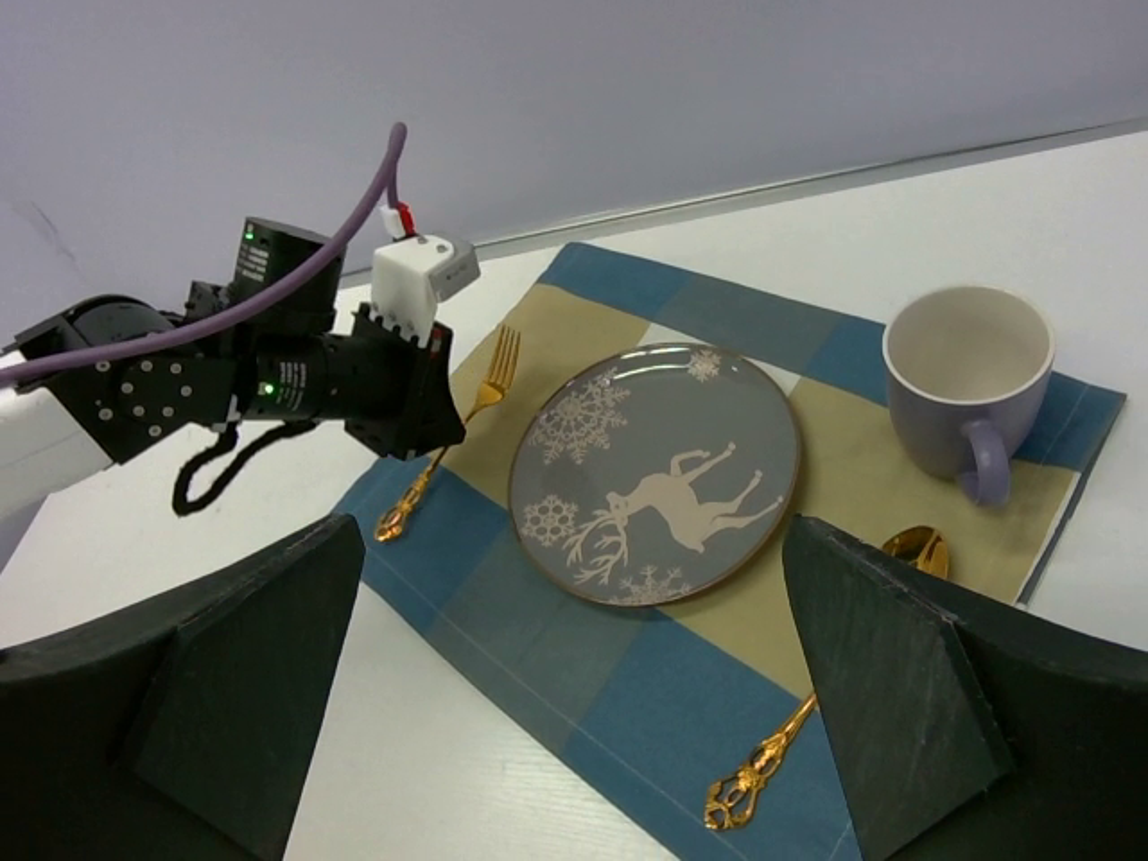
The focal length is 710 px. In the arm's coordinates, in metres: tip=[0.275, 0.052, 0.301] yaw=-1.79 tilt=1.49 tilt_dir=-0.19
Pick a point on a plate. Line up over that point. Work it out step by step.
Plate: at (655, 470)
Going straight down, the gripper lands at: (775, 776)
Gap right in the image ≈ -0.051 m
Gap up in the image ≈ 0.204 m
Image right, in the arm's axes = (cos(yaw), sin(yaw)) = (cos(-1.79), sin(-1.79)) = (-0.217, -0.976)
Image up, in the arm's axes = (-sin(yaw), cos(yaw)) = (0.976, -0.217)
Move = gap right × image right + gap up × image up = -0.051 × (-0.217, -0.976) + 0.204 × (0.976, -0.217) = (0.210, 0.006) m
New position = tip + move = (0.275, 0.052) + (0.210, 0.006) = (0.485, 0.058) m
Length of the move = √(0.210² + 0.006²) = 0.210 m
Lined up before moving (within 0.02 m)? 0.210 ≥ 0.02, so no
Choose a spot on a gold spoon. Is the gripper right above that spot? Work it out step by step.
Gold spoon: at (730, 799)
Going straight down, the gripper lands at: (775, 776)
Gap right in the image ≈ -0.025 m
Gap up in the image ≈ -0.010 m
Image right, in the arm's axes = (cos(yaw), sin(yaw)) = (cos(-1.79), sin(-1.79)) = (-0.217, -0.976)
Image up, in the arm's axes = (-sin(yaw), cos(yaw)) = (0.976, -0.217)
Move = gap right × image right + gap up × image up = -0.025 × (-0.217, -0.976) + (-0.010) × (0.976, -0.217) = (-0.004, 0.027) m
New position = tip + move = (0.275, 0.052) + (-0.004, 0.027) = (0.271, 0.079) m
Length of the move = √((-0.004)² + 0.027²) = 0.027 m
Lined up (within 0.02 m)? 0.027 ≥ 0.02, so no
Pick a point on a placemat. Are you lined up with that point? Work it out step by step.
Placemat: at (652, 700)
Going straight down, the gripper lands at: (775, 776)
Gap right in the image ≈ -0.066 m
Gap up in the image ≈ 0.046 m
Image right, in the arm's axes = (cos(yaw), sin(yaw)) = (cos(-1.79), sin(-1.79)) = (-0.217, -0.976)
Image up, in the arm's axes = (-sin(yaw), cos(yaw)) = (0.976, -0.217)
Move = gap right × image right + gap up × image up = -0.066 × (-0.217, -0.976) + 0.046 × (0.976, -0.217) = (0.059, 0.054) m
New position = tip + move = (0.275, 0.052) + (0.059, 0.054) = (0.334, 0.106) m
Length of the move = √(0.059² + 0.054²) = 0.080 m
Lined up (within 0.02 m)? 0.080 ≥ 0.02, so no
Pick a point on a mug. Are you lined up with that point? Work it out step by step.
Mug: at (965, 350)
Going straight down, the gripper lands at: (775, 776)
Gap right in the image ≈ 0.152 m
Gap up in the image ≈ 0.203 m
Image right, in the arm's axes = (cos(yaw), sin(yaw)) = (cos(-1.79), sin(-1.79)) = (-0.217, -0.976)
Image up, in the arm's axes = (-sin(yaw), cos(yaw)) = (0.976, -0.217)
Move = gap right × image right + gap up × image up = 0.152 × (-0.217, -0.976) + 0.203 × (0.976, -0.217) = (0.165, -0.192) m
New position = tip + move = (0.275, 0.052) + (0.165, -0.192) = (0.440, -0.140) m
Length of the move = √(0.165² + (-0.192)²) = 0.253 m
Lined up (within 0.02 m)? 0.253 ≥ 0.02, so no
